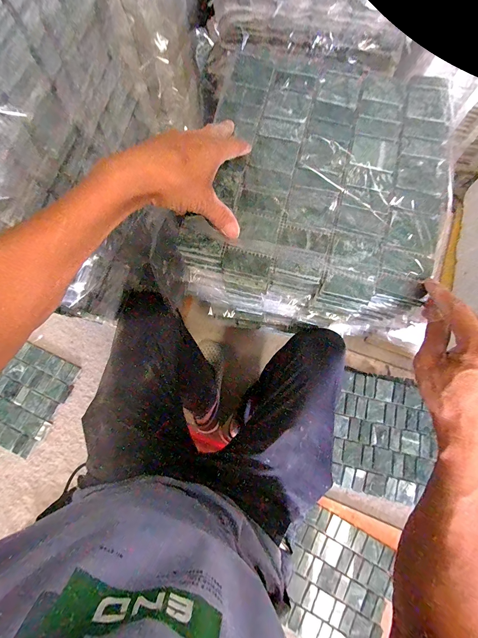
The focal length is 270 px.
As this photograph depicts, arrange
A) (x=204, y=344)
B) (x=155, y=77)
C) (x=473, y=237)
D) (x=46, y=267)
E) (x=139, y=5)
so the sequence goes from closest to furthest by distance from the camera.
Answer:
(x=46, y=267)
(x=139, y=5)
(x=155, y=77)
(x=473, y=237)
(x=204, y=344)

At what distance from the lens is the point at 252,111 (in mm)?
355

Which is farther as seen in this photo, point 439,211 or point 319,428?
point 319,428

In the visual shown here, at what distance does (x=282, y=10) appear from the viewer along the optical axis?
15.89 inches

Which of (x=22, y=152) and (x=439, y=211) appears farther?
(x=439, y=211)

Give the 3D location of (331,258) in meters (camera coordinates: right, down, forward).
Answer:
(0.105, -0.068, 0.310)

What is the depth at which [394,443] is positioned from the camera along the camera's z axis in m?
0.710

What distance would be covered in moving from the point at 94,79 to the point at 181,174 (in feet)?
0.588

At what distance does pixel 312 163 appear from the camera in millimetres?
338

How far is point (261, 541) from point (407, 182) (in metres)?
0.510

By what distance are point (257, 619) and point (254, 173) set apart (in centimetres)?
43.7

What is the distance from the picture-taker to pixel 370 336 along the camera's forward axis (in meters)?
0.880

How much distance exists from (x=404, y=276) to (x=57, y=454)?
100.8 cm

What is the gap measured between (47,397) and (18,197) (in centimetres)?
80.8

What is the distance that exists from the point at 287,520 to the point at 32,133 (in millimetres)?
560

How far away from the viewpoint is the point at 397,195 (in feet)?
1.061

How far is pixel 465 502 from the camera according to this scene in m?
0.250

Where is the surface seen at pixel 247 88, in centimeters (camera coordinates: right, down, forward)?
(1.1, -30.6, 36.2)

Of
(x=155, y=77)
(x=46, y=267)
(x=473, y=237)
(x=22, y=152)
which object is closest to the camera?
(x=46, y=267)

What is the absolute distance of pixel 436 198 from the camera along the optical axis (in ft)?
1.055

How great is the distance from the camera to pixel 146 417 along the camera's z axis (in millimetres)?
492

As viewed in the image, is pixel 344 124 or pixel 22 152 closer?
pixel 22 152

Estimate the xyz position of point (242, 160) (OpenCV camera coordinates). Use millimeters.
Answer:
(4, -195, 336)
